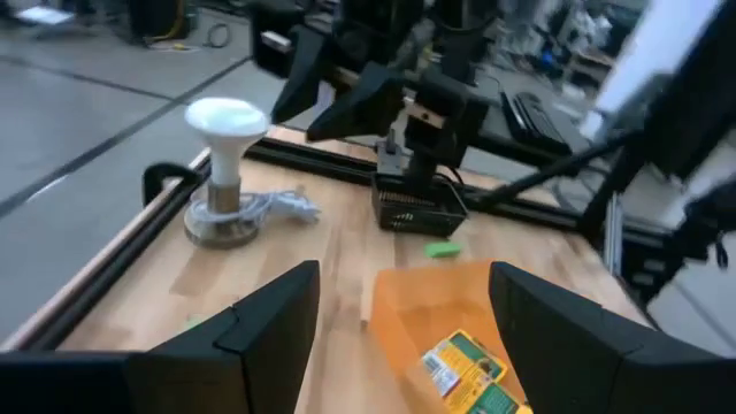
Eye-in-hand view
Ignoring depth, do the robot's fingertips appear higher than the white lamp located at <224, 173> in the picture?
No.
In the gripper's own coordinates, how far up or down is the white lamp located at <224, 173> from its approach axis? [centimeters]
It's 5.7 cm down.
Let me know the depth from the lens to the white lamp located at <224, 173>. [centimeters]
45.7 cm or so.
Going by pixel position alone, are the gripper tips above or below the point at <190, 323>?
In the shot, the gripper tips are above the point at <190, 323>.
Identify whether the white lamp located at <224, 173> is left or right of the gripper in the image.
left
